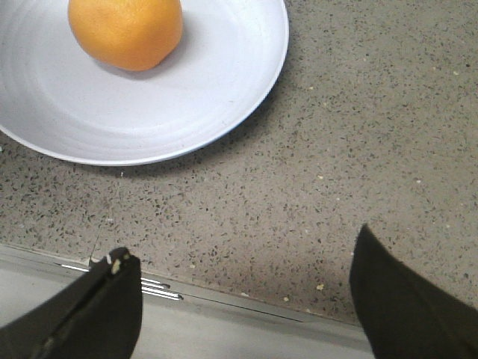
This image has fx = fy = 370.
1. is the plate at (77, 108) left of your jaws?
yes
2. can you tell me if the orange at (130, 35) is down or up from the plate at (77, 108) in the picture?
up
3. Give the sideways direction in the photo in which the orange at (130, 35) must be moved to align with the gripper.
right
